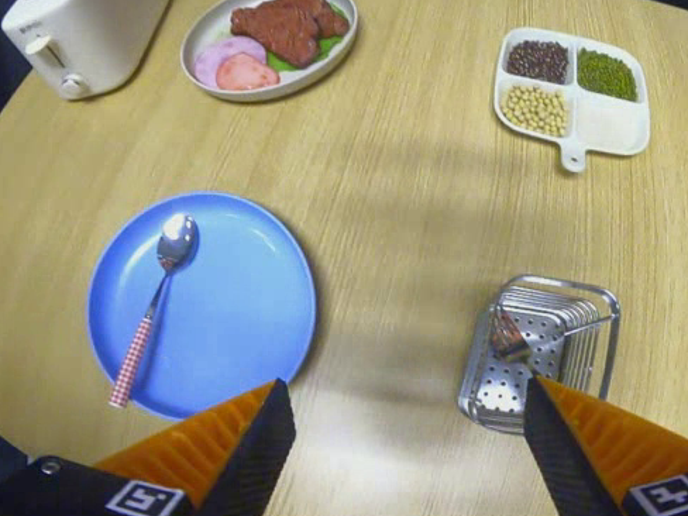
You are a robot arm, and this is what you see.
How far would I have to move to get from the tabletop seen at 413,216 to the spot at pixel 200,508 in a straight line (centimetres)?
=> It's about 30.9 centimetres.
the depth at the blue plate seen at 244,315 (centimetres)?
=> The camera is 35.1 centimetres from the blue plate seen at 244,315.
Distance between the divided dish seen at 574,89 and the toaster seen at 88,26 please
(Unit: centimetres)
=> My estimate is 49.3 centimetres.
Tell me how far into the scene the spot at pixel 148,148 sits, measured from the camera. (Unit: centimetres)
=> Roughly 43.0 centimetres.
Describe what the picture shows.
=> A gripper with orange and black fingers is above a wood-grain table holding a blue plate with a spoon, a metal basket, a divided dish of beans, a plate of food and a white appliance.
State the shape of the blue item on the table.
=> It is round.
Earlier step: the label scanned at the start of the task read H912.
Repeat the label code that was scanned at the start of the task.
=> The scanned label code was H912.
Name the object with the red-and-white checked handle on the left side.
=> It is a spoon.
